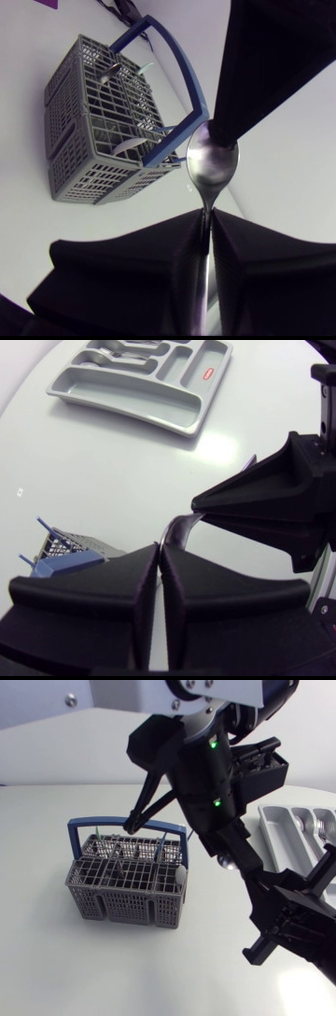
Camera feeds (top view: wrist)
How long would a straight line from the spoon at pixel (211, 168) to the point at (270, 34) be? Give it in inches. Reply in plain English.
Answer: About 2.7 inches, straight-line.
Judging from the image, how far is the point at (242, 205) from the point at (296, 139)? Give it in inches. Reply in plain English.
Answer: That's roughly 12.3 inches.
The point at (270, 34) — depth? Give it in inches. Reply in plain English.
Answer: 2.4 inches, roughly.
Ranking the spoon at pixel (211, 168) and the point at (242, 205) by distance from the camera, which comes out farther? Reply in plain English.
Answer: The point at (242, 205), I'd say.
